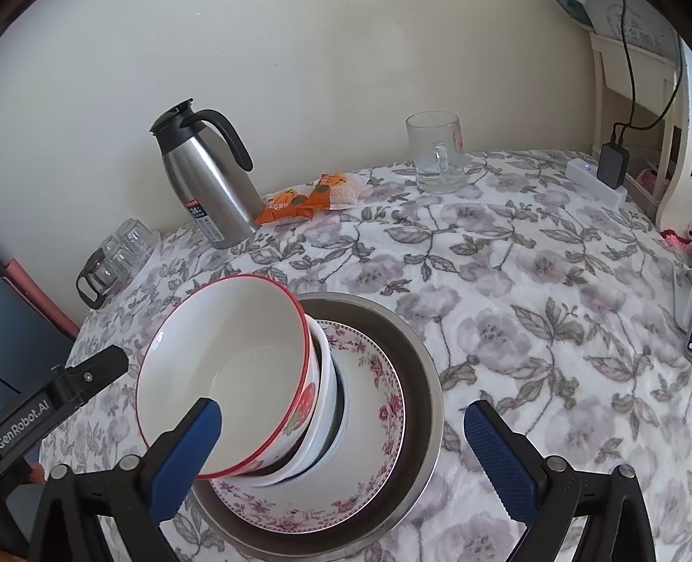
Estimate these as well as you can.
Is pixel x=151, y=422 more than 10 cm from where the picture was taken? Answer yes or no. yes
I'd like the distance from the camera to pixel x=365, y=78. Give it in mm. approximately 439 mm
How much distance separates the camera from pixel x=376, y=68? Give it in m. approximately 0.42 m
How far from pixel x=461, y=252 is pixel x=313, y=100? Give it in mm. approximately 392 mm
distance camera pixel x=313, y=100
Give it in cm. approximately 47 cm
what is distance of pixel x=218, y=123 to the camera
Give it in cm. approximately 36 cm
